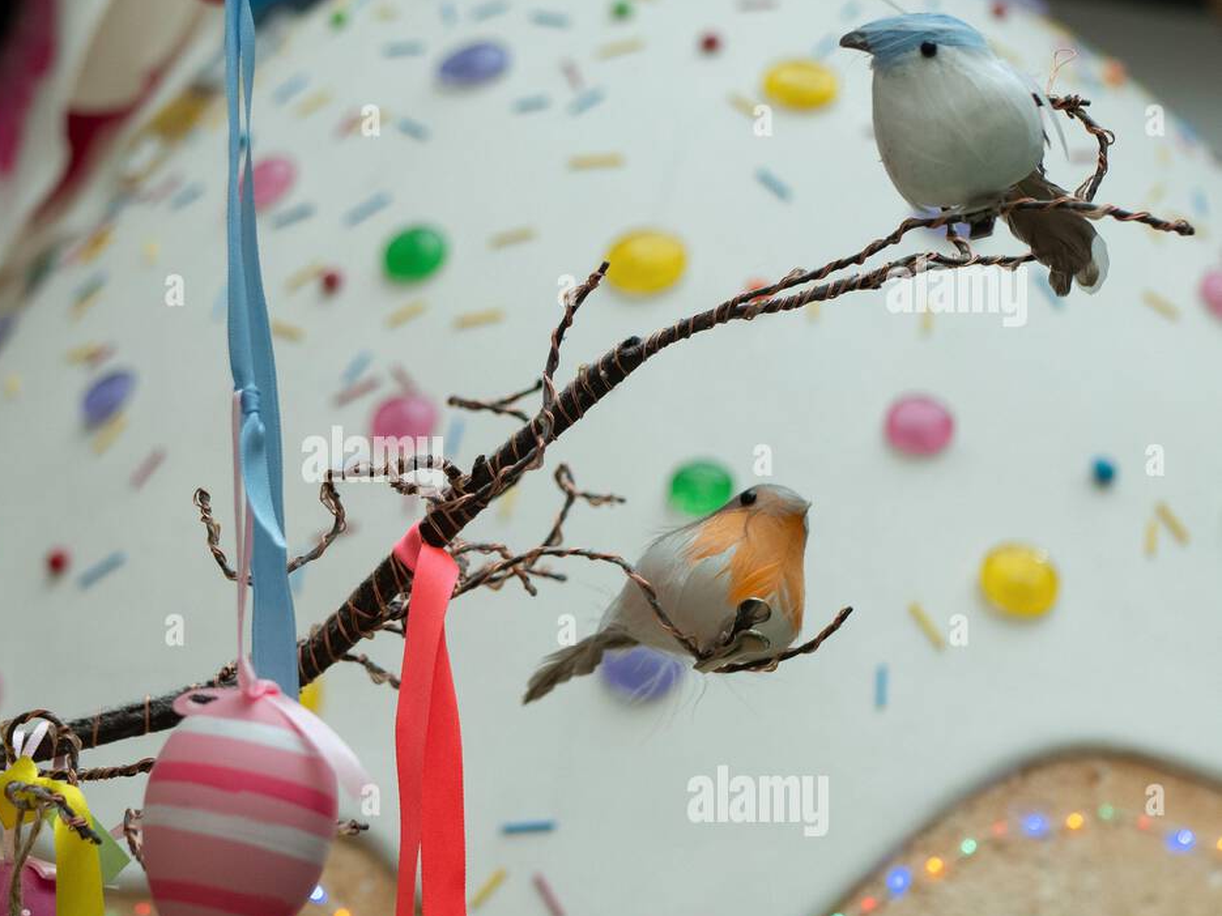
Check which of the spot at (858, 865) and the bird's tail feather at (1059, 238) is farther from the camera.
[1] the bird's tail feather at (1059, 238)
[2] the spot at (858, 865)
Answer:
[2]
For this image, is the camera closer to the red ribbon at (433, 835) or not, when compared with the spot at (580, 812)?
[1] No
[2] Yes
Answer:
[2]
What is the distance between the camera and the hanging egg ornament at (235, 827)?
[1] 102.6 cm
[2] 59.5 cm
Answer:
[2]
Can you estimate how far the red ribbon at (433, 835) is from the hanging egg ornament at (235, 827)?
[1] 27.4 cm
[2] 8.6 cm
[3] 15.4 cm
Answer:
[2]
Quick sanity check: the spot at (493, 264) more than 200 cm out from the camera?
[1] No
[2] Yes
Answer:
[1]
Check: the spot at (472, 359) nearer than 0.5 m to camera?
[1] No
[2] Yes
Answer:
[1]
